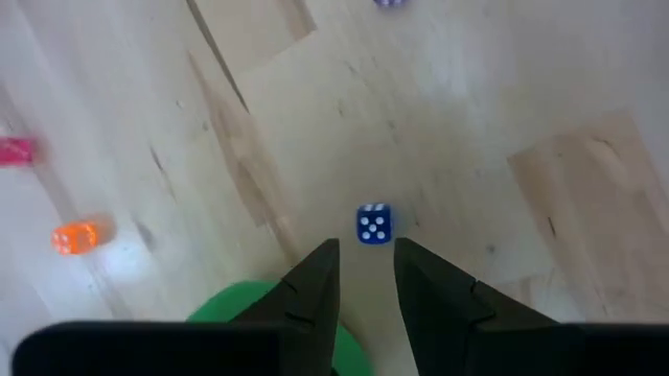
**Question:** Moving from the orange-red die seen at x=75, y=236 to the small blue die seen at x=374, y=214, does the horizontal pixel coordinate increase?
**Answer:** yes

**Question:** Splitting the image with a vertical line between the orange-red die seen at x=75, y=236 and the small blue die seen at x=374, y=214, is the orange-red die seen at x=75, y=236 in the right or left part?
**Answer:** left

